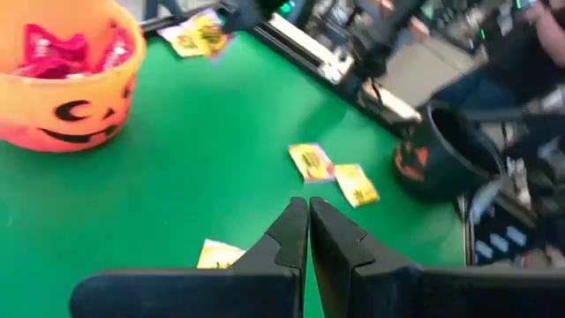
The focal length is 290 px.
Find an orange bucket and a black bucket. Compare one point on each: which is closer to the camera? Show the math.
Orange bucket: at (91, 97), depth ≈ 27.7 cm
Black bucket: at (446, 159), depth ≈ 46.6 cm
Comparison: 27.7 < 46.6
Closer to the camera: orange bucket
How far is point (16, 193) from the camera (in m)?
0.30
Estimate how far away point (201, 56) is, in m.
0.56
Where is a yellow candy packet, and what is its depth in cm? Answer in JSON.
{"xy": [312, 162], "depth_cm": 50.2}
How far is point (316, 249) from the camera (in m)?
0.09
